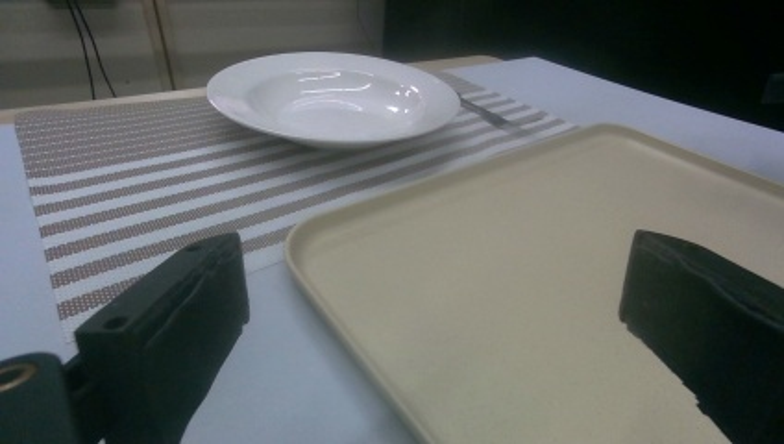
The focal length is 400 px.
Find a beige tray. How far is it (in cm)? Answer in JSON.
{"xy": [459, 272], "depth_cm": 22.3}
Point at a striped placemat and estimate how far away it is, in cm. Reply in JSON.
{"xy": [154, 176], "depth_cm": 27.6}
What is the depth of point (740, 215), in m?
0.30
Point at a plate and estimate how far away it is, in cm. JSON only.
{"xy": [324, 98], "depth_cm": 40.1}
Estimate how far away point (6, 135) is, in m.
0.30
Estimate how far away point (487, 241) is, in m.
0.25
